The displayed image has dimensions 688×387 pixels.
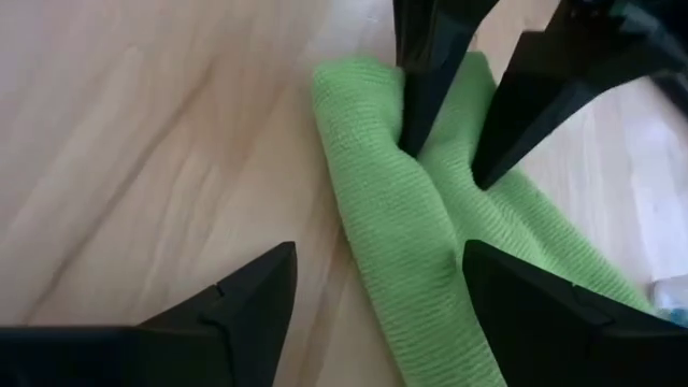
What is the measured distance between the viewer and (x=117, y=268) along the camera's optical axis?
0.271 feet

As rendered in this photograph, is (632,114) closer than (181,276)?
No

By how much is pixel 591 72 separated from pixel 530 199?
5.6 centimetres

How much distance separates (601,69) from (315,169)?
0.348 feet

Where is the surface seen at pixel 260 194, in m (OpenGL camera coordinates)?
(-0.026, 0.000, -0.108)

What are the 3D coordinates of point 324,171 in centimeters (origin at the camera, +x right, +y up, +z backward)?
(-0.7, 0.8, -12.3)

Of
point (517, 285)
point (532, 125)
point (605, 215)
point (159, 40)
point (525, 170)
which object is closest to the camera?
point (517, 285)

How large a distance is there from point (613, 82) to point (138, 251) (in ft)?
0.536

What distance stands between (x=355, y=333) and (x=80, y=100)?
102mm

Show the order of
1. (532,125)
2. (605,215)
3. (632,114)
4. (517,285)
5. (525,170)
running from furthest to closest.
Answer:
(632,114) → (605,215) → (525,170) → (532,125) → (517,285)

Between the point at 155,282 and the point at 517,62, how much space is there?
0.155m

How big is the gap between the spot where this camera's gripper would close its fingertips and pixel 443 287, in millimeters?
24

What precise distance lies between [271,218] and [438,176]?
2.72 inches

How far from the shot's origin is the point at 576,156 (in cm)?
24.1

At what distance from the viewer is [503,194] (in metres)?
0.152

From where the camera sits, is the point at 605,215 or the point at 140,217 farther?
the point at 605,215

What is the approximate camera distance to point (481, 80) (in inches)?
6.06

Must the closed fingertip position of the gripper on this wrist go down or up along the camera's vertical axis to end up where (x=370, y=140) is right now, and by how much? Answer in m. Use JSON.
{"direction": "up", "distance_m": 0.037}

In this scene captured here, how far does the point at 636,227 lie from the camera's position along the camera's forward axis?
10.26 inches

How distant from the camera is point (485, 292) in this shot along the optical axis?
0.301ft

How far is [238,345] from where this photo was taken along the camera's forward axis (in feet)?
0.209

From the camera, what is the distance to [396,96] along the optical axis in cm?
12.7

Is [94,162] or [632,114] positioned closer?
[94,162]

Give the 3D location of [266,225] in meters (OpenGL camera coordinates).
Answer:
(-0.024, -0.009, -0.106)

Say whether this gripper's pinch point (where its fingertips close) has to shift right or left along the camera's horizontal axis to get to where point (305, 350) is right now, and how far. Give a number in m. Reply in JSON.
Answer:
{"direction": "left", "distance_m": 0.022}

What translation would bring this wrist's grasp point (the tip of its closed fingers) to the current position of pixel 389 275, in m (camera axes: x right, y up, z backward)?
(0.004, -0.007, -0.003)

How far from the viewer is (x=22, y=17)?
8.8cm
